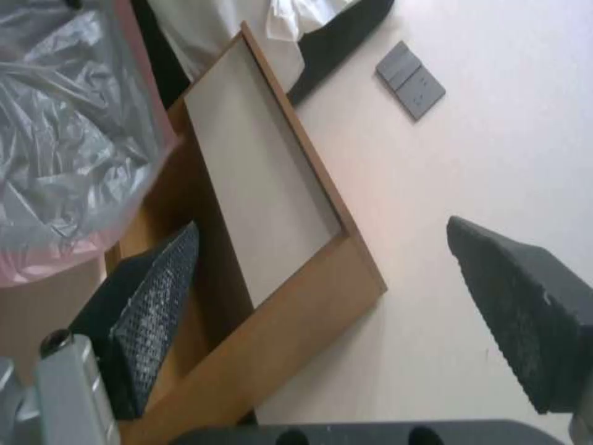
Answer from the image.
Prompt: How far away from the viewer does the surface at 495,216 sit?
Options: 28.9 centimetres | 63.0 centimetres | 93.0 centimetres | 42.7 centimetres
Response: 63.0 centimetres

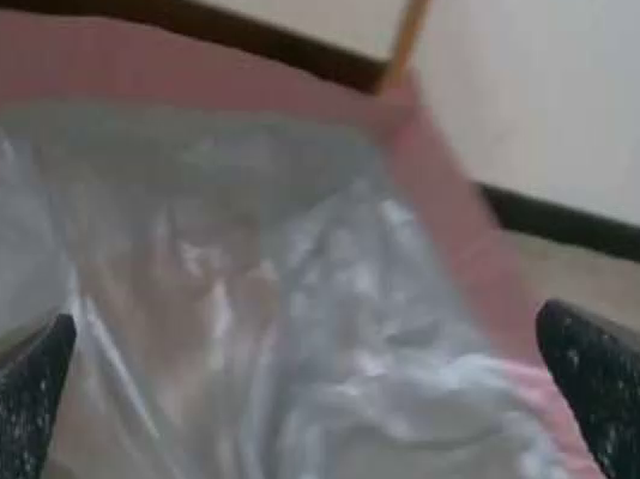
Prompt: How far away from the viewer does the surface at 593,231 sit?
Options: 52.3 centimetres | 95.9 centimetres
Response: 95.9 centimetres

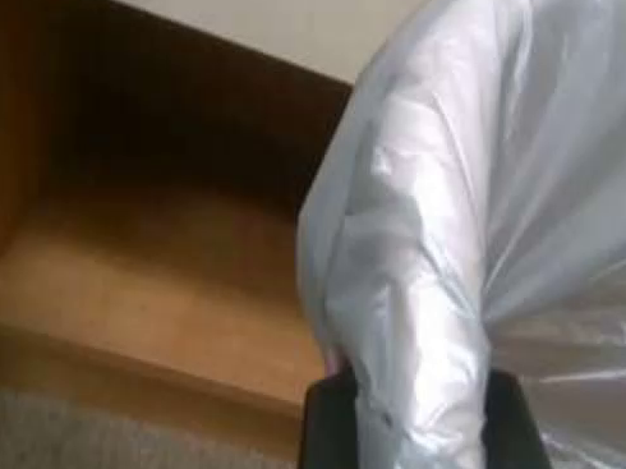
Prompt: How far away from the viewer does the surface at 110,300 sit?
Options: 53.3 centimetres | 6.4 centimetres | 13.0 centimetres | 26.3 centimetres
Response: 53.3 centimetres

